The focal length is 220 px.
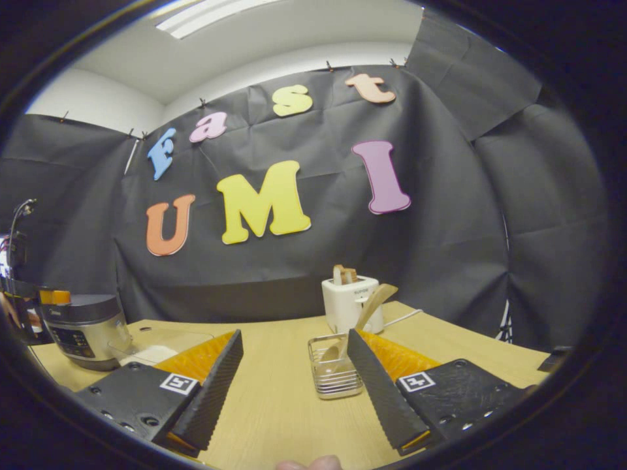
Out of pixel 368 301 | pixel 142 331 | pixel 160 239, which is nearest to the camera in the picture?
pixel 368 301

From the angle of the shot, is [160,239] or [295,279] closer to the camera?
[295,279]

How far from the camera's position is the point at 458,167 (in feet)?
2.21

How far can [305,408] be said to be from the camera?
0.684 ft

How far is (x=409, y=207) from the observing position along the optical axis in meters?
0.71

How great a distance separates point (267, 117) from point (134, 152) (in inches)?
40.38

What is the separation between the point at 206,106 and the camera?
0.98 meters

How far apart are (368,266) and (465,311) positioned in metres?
0.45

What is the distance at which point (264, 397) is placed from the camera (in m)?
0.24

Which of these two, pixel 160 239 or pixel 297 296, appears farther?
pixel 160 239

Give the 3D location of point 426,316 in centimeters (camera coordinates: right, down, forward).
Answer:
(33.3, 25.4, 51.6)

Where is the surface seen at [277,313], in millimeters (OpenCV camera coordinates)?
(-129, 326, 734)

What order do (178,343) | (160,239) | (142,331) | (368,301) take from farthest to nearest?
(160,239) → (142,331) → (178,343) → (368,301)

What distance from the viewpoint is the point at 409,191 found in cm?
71.9

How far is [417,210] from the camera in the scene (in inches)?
27.96

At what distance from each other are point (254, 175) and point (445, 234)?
0.77m

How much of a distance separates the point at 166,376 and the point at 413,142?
96.2 centimetres

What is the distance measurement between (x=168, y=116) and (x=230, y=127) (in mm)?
1650

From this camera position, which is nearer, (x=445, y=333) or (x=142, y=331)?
(x=445, y=333)

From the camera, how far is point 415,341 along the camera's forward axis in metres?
0.39

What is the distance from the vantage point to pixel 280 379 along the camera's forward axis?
30.6 centimetres

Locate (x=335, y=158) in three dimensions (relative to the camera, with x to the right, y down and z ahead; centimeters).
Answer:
(8.9, -33.3, 77.4)

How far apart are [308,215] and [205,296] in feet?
1.80
